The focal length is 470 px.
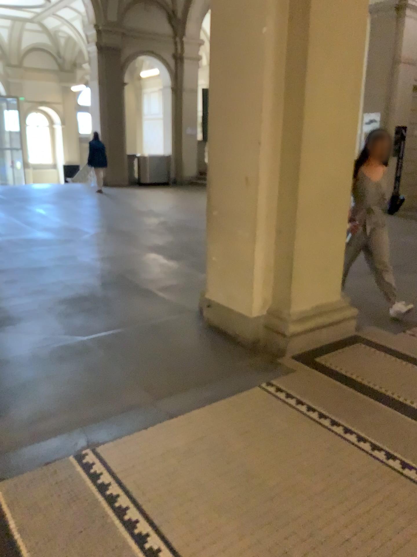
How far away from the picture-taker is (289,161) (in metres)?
3.06

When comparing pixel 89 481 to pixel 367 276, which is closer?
pixel 89 481

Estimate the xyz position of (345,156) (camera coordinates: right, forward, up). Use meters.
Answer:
(0.93, 3.20, 0.82)

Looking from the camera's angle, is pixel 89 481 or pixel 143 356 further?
pixel 143 356

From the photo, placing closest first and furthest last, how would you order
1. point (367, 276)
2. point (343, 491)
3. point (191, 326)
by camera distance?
point (343, 491) → point (191, 326) → point (367, 276)

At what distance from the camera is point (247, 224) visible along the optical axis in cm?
317

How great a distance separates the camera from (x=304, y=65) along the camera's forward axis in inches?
114

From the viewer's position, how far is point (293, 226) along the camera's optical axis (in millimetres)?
3152

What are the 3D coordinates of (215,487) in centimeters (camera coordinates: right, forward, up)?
(2, 192, -87)

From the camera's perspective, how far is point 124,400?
8.48 ft

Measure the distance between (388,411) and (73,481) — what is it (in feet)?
5.36

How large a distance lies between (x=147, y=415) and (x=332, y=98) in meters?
2.24

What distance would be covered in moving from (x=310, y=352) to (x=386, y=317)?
1025 millimetres

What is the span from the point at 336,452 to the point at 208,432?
2.00 ft

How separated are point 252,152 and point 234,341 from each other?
135 centimetres

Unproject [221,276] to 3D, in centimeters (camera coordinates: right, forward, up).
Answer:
(9, 351, 0)

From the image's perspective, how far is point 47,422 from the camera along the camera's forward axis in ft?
7.80

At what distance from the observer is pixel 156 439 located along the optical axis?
2236 mm

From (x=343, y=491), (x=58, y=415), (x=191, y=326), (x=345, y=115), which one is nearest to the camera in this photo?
(x=343, y=491)

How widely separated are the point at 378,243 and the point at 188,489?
9.15ft

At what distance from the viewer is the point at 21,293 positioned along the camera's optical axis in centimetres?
434

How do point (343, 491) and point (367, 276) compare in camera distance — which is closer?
point (343, 491)

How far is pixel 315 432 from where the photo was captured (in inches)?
90.8
